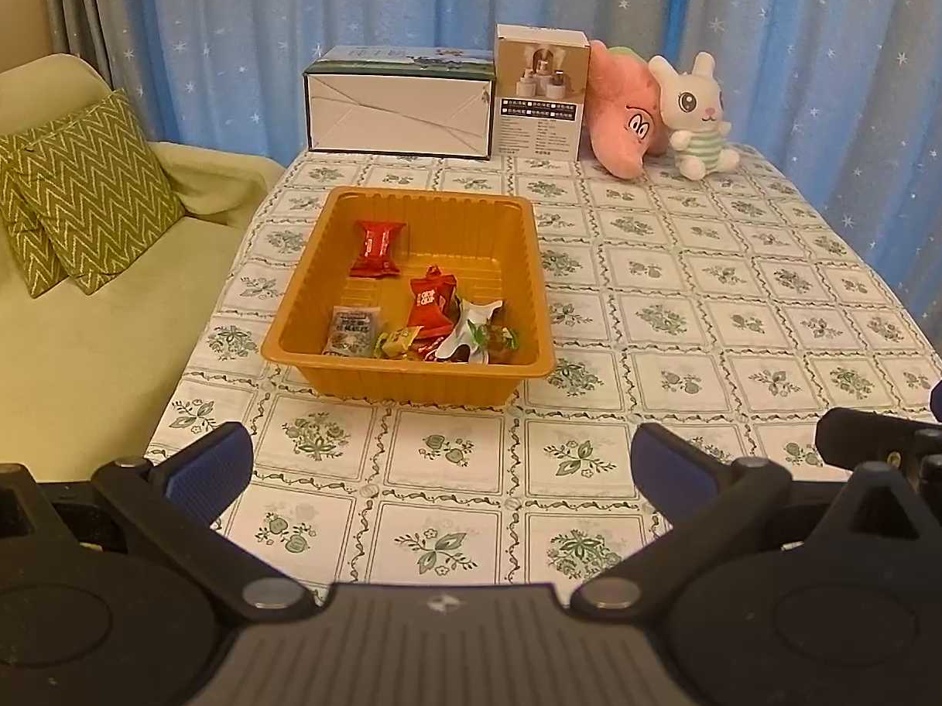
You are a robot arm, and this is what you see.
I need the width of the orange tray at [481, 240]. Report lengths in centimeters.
21.1 centimeters or so.
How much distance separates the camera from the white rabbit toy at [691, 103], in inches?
Its depth is about 29.9 inches.
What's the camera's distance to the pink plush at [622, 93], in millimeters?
I'd say 799 millimeters.
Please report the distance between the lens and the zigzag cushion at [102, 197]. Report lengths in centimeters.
I'd estimate 111.8 centimeters.
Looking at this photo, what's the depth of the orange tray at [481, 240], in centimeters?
62.0 centimeters.
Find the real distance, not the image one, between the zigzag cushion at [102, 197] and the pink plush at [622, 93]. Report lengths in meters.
Roughly 1.076 meters.
